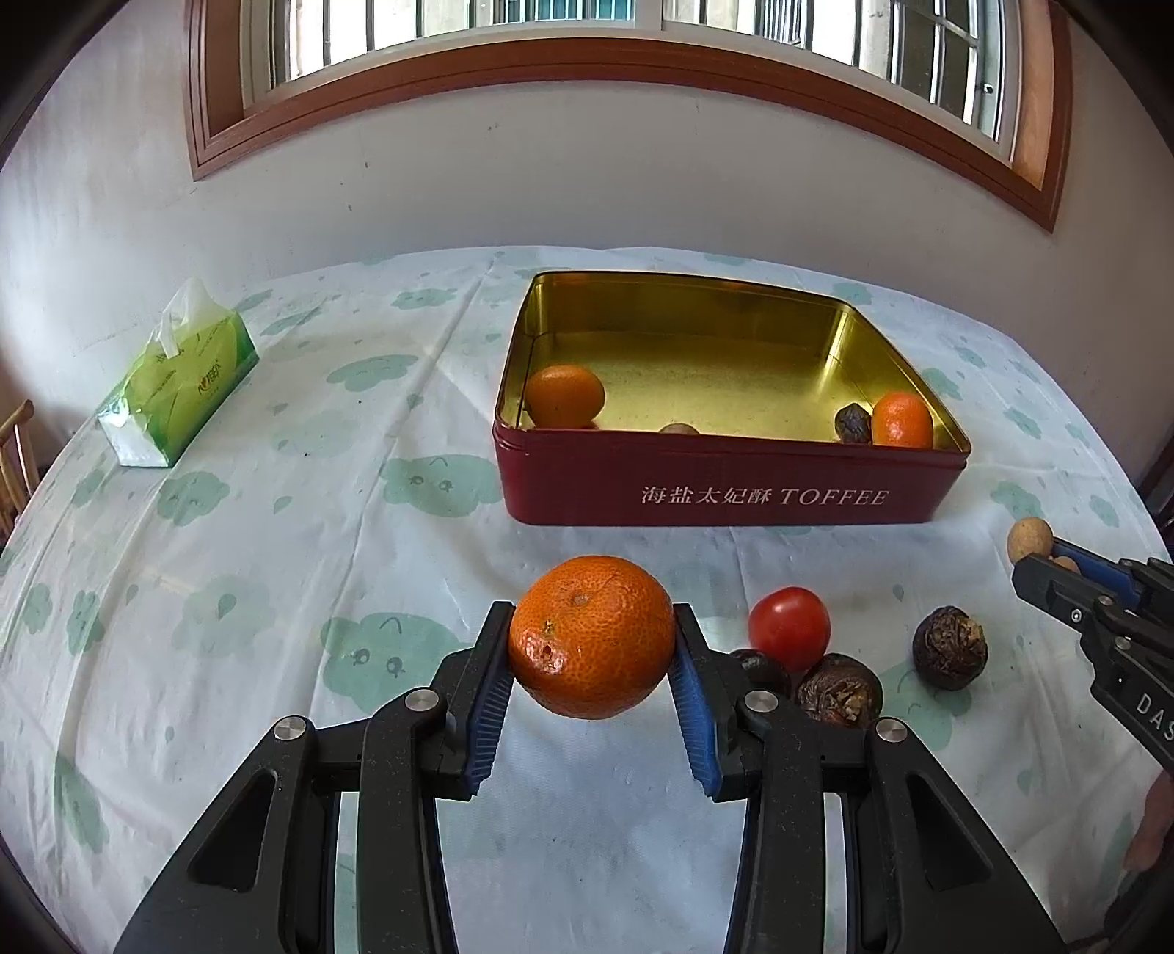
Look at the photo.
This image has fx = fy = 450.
Which side border of the image, left or right, has less space between it and the red tomato @ (789,629)? -> right
Sweeping across the picture rightward, which of the red tomato @ (789,629) or the mandarin @ (591,635) gets touched first? -> the mandarin
